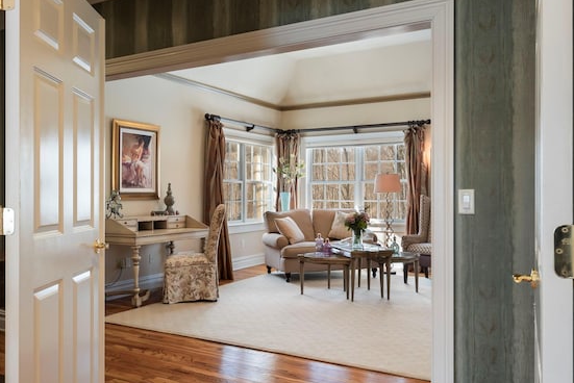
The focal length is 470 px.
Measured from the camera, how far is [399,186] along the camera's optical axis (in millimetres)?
7018

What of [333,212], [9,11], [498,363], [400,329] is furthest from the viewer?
[333,212]

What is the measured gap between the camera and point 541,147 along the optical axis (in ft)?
3.22

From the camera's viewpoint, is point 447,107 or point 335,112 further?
point 335,112

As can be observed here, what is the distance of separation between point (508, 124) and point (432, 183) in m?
0.44

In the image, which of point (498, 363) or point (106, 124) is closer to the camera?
point (498, 363)

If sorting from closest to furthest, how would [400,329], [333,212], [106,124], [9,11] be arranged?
[9,11], [400,329], [106,124], [333,212]

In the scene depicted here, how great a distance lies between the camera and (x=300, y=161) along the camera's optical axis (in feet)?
28.3

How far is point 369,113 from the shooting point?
319 inches

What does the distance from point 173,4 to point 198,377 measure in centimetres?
252

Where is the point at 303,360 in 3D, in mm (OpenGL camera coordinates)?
(120, -1228, -3382)

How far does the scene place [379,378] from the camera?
3.07m

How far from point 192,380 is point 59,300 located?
1491 mm

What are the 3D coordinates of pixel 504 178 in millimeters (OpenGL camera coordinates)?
(1048, 62, -2299)

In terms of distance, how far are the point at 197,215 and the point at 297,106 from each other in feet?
10.1

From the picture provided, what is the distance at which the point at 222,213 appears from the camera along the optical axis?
208 inches

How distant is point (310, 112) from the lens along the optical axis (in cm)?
861

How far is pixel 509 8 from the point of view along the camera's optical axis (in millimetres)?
2297

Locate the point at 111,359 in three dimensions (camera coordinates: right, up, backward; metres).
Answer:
(-1.27, -1.22, -3.35)

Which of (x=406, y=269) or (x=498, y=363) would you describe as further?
(x=406, y=269)

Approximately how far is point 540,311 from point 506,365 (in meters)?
1.44

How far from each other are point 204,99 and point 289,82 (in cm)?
200

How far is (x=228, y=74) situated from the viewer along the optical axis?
7.19m
